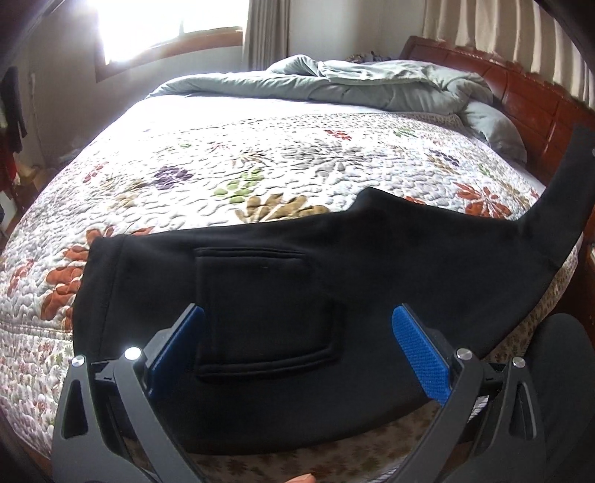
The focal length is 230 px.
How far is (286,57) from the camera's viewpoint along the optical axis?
144.7cm

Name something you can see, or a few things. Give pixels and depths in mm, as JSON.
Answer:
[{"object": "crumpled grey duvet", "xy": [353, 81], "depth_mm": 786}, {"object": "square back pocket", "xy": [264, 312], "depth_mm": 148}, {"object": "floral quilt", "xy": [260, 159], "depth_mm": 372}]

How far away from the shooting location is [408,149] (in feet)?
1.553

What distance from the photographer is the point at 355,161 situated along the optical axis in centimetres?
38.5

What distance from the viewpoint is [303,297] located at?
16.5 cm

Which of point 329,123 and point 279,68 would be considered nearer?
point 329,123

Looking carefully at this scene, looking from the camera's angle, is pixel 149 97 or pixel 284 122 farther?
pixel 149 97

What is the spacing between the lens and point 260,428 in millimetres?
103

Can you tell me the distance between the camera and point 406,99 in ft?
2.421

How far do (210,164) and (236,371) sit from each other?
1.137ft

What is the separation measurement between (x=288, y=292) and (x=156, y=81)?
220.1 centimetres

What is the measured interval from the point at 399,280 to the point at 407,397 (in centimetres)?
10.7

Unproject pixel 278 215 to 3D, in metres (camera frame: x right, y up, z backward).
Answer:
(-0.024, 0.034, -0.268)

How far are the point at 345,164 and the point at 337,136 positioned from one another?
0.171m

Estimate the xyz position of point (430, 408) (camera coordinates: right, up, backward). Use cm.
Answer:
(10.4, -12.9, -12.2)

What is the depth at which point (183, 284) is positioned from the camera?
0.143 metres

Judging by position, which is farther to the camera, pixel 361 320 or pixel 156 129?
pixel 156 129

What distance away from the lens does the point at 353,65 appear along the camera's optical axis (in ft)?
2.783
